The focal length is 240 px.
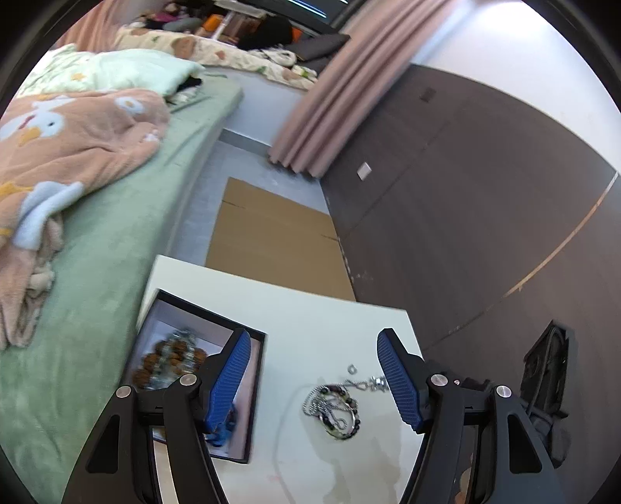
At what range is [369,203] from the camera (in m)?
1.156

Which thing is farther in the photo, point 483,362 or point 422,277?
point 422,277

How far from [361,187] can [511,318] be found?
999 millimetres

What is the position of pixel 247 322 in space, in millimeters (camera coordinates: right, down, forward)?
(-72, 59, 257)

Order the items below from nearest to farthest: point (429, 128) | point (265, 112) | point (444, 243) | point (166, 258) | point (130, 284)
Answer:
1. point (130, 284)
2. point (166, 258)
3. point (444, 243)
4. point (429, 128)
5. point (265, 112)

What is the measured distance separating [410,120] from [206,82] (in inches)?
40.38

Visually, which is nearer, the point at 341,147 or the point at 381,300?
the point at 381,300

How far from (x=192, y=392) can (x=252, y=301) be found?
213mm

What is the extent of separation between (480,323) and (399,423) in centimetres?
48.4

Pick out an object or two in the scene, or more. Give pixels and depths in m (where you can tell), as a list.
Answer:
- dark wood wall (485,213): 0.618 m
- small silver ring (352,368)
- peach blanket (70,147)
- white table (311,322): 0.306 m
- green sheet (97,271)
- black-rimmed box (163,333)

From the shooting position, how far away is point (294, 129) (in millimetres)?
1244

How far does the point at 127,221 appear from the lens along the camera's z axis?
23.7 centimetres

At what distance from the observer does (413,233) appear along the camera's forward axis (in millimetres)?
879

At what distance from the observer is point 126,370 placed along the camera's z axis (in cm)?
12.0

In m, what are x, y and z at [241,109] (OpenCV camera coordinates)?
(-0.450, -1.016, 1.219)

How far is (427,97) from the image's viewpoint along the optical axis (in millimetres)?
901

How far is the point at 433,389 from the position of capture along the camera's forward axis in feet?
0.222

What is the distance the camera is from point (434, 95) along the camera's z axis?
861 millimetres
